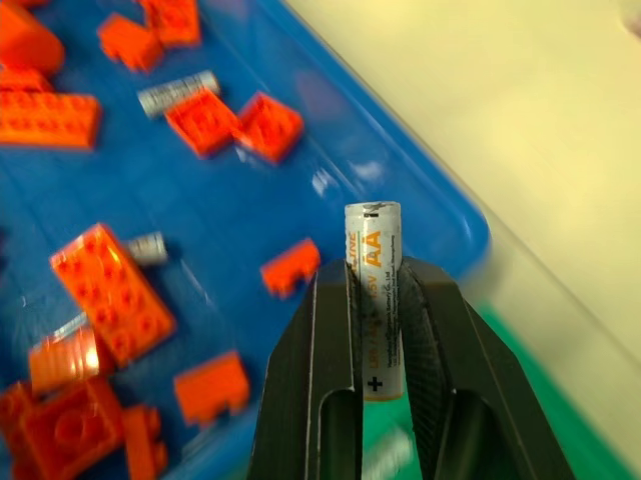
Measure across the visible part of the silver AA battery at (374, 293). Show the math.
Real size ≈ 4.5 cm
Endpoints: (372, 203), (377, 400)
Apparent size = √((377 - 372)² + (400 - 203)²) = 197 px
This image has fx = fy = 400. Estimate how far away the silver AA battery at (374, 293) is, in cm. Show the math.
Depth = focal length × real size / apparent size = 400 × 4.5 / 197 = 9.1 cm
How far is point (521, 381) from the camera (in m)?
0.061
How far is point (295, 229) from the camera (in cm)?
22.0
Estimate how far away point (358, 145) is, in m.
0.222
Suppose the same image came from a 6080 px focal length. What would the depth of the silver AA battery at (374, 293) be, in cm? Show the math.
Depth = focal length × real size / apparent size = 6080 × 4.5 / 197 = 138.9 cm
